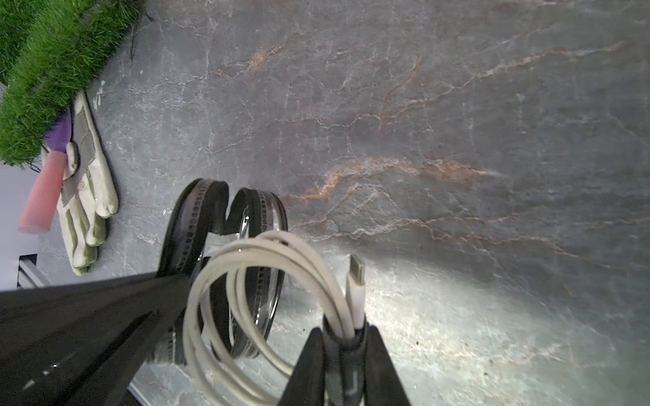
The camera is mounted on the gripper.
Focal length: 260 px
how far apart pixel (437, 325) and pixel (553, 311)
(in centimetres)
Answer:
5.5 cm.
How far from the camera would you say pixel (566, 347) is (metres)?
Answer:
0.118 m.
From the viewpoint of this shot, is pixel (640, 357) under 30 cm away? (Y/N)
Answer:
Y.
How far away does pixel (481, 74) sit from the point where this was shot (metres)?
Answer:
0.130 m.
